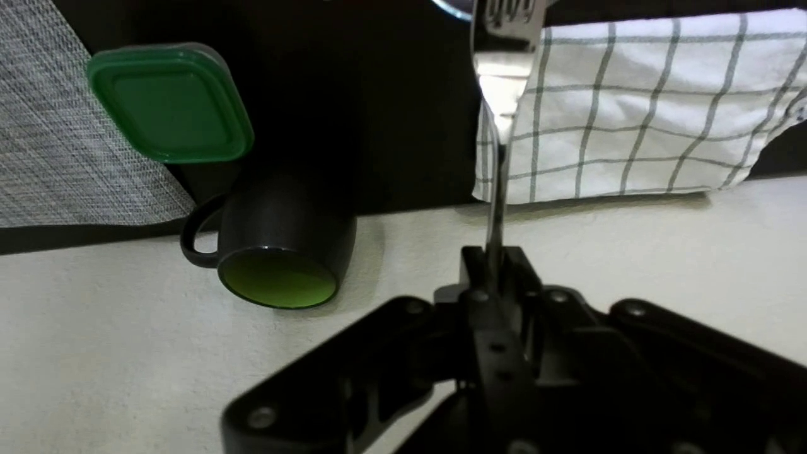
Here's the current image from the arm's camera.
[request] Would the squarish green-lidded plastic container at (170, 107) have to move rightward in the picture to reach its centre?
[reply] yes
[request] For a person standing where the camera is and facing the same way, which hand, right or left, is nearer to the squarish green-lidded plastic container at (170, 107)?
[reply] left
